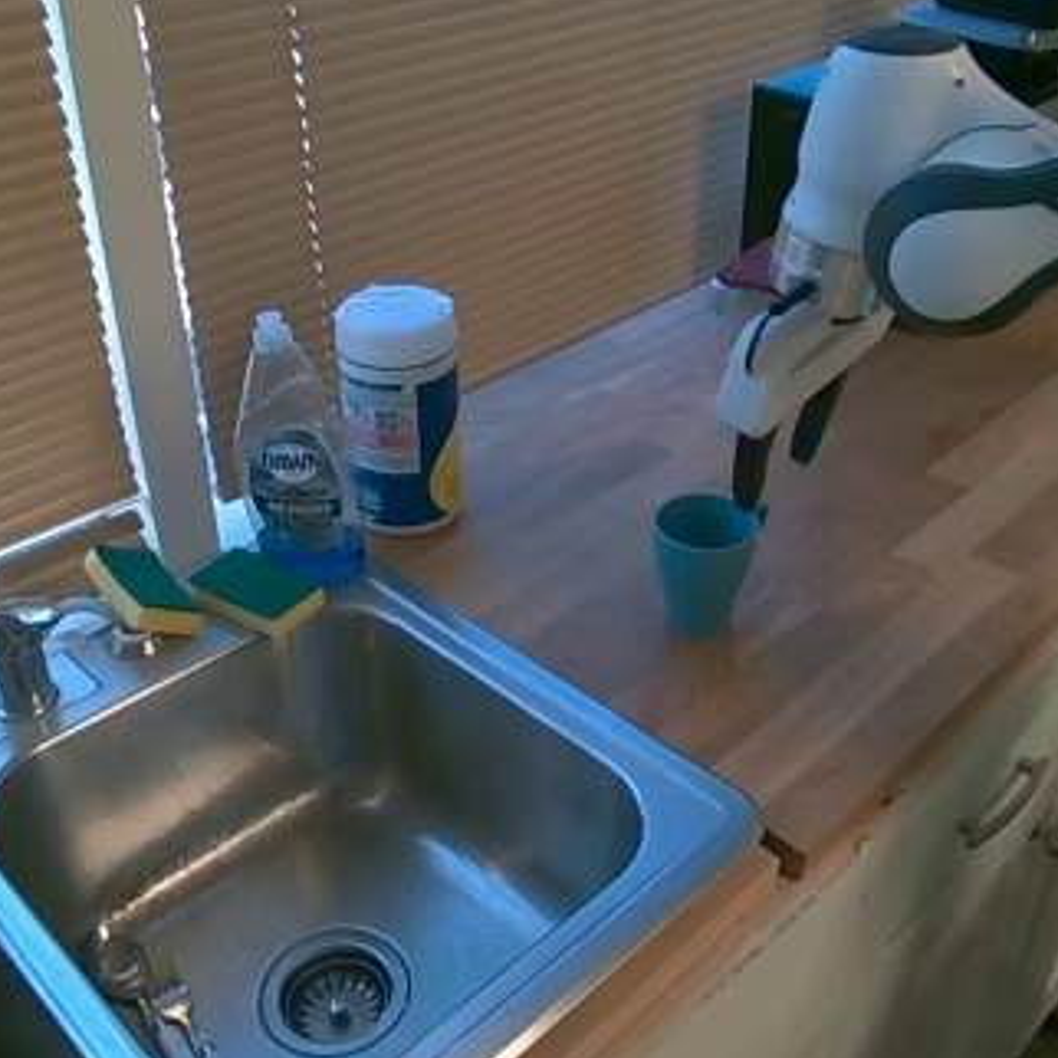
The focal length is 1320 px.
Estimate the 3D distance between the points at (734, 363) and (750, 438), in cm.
8.6
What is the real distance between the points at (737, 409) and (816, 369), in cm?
7.9
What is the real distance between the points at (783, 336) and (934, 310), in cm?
12.9
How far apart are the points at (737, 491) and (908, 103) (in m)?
0.31
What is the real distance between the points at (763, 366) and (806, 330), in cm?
4.0
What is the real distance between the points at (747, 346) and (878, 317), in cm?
17.4
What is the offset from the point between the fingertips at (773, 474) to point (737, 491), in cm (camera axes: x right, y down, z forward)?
-3.4, 1.1, -3.6
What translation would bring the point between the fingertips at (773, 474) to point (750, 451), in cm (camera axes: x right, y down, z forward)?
-3.1, -1.8, -7.0
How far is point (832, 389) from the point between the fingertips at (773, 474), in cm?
7.9
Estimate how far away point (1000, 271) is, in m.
0.71
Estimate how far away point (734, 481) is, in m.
0.97
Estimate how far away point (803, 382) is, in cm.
90.9
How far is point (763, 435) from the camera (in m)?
0.92
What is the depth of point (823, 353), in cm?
91.3
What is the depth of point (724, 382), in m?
0.88
